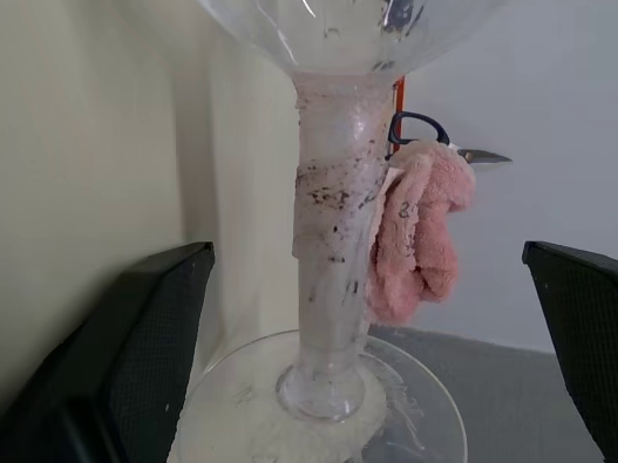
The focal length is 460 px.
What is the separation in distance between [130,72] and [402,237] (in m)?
0.32

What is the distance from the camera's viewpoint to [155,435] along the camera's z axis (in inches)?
2.84

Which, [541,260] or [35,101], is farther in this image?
[541,260]

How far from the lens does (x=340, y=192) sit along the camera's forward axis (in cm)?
8.1

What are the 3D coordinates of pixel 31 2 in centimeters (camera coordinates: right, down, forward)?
(-4.1, -3.4, 6.7)

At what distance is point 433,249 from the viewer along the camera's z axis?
37.2 centimetres

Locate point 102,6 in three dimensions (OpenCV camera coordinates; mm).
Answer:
(-36, -40, 80)

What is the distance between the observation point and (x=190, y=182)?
113mm

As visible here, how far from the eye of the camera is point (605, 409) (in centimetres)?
7.4

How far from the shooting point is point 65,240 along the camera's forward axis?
0.08 meters

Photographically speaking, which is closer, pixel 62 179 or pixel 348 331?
pixel 62 179

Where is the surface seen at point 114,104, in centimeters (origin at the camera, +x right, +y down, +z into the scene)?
(-3.6, -2.3, 8.5)

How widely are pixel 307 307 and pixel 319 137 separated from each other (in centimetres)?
3.5

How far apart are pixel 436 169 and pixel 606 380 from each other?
0.34 meters

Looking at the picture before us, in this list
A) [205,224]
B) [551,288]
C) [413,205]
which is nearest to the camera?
[551,288]

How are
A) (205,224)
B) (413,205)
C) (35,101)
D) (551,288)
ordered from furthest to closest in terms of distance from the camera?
(413,205) > (205,224) > (551,288) > (35,101)

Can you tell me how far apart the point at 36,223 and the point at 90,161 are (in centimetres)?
1.5

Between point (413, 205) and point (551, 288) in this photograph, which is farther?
point (413, 205)

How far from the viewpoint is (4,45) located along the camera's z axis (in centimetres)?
6.5

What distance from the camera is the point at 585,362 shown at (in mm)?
80

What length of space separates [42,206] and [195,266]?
0.03 meters

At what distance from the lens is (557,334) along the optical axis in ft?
0.30
